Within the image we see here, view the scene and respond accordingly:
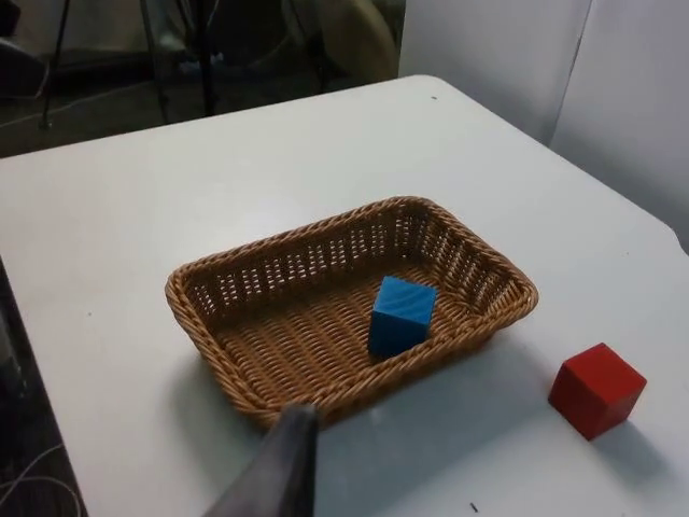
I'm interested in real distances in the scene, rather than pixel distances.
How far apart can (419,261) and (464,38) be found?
0.57m

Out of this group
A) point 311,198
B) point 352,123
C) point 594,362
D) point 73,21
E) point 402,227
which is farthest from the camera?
point 73,21

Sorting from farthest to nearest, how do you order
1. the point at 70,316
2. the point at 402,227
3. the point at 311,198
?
the point at 311,198, the point at 402,227, the point at 70,316

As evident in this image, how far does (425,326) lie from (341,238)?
151 millimetres

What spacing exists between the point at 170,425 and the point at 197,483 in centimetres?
5.9

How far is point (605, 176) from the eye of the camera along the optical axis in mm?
934

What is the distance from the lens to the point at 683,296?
706 millimetres

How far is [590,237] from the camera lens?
2.552ft

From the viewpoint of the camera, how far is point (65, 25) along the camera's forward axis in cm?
250.4

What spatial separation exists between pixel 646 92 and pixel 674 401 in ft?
1.44

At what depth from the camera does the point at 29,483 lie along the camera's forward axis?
1.32m

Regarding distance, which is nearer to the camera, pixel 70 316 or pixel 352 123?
pixel 70 316

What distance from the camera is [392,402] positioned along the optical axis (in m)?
0.56

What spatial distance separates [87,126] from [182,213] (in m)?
1.94

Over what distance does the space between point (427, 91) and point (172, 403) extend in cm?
71.1

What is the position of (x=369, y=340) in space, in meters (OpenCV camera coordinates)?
(0.023, 0.056, 0.580)

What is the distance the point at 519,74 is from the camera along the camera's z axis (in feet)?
3.36

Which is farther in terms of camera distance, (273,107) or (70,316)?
(273,107)

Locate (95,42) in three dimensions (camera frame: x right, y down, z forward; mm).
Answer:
(-974, -924, 2603)

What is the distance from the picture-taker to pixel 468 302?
651 mm

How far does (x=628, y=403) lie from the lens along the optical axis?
1.774ft

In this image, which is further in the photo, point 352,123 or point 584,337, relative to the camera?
point 352,123

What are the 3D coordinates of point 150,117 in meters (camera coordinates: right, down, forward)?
(-0.748, -0.619, 2.560)
